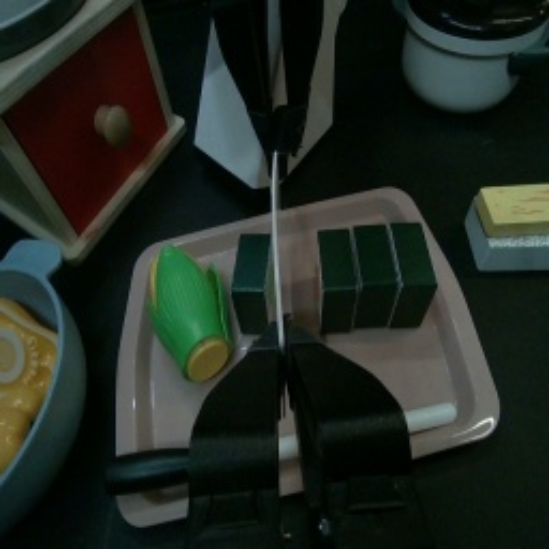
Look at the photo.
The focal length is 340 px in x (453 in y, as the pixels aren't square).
For this photo, is the white pot or pixel (9, 410) closer to the camera? Reply in plain English. Pixel (9, 410), I think.
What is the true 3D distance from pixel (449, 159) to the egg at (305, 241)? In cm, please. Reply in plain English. I'd need a view that shows the egg, and this one doesn't.
is there a pink tray here
True or false? true
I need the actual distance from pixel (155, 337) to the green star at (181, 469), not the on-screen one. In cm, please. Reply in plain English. This photo doesn't show any green star.
What's the range from the camera to the dark green sushi roll at (363, 275)? In cm, please. Reply in plain English. The depth is 20.0 centimeters.
Are the camera and the yellow block more than 50 centimeters apart? True or false? false
